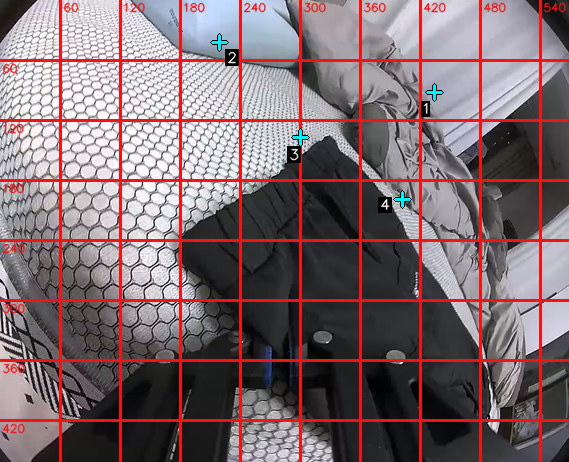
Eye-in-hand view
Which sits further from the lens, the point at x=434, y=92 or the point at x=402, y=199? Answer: the point at x=434, y=92
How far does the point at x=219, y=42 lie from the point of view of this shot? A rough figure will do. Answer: about 30cm
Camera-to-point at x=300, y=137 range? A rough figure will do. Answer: about 37cm
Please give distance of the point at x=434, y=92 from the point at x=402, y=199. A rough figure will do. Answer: about 162cm
